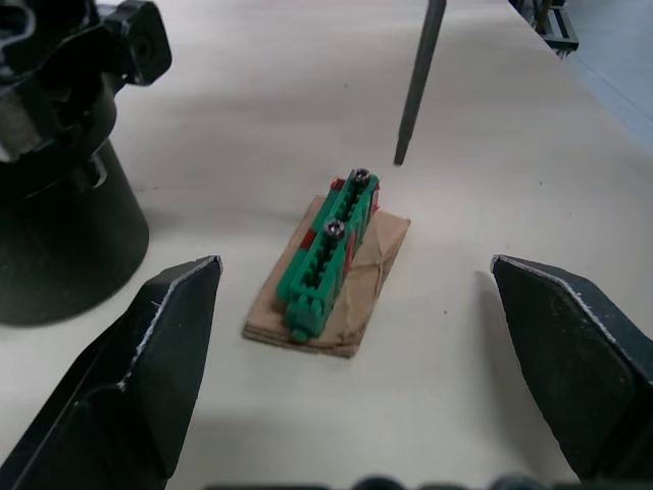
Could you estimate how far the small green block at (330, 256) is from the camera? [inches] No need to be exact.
4 in

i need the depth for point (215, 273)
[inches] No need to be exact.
4 in

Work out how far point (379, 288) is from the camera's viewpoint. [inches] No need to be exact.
4 in

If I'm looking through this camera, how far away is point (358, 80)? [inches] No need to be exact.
7 in

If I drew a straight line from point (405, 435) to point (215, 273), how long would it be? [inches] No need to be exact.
2 in

